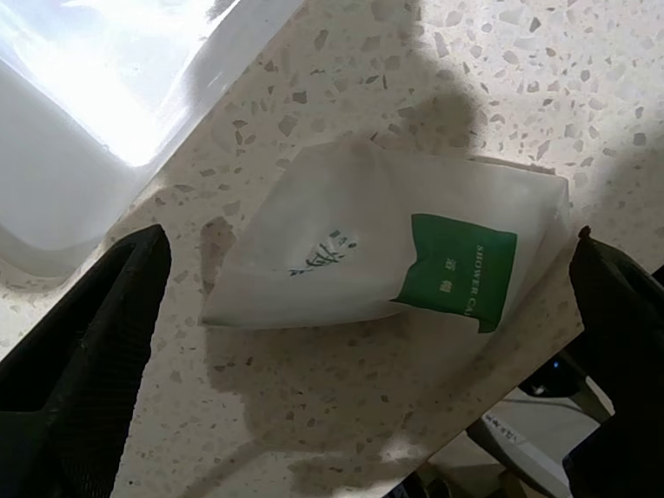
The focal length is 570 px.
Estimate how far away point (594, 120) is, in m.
0.151
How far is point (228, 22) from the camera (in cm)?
24.4
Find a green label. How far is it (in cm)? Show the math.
Pixel: (457, 276)
Edge pixels: (446, 312), (467, 222)
Span in the image = √((467 - 446)² + (312 - 222)²) = 92 px
Actual span ≈ 2.2 cm
Depth = focal length · actual span / span in the image = 570 · 2.2 / 92 = 13.6 cm
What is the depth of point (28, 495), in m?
0.070
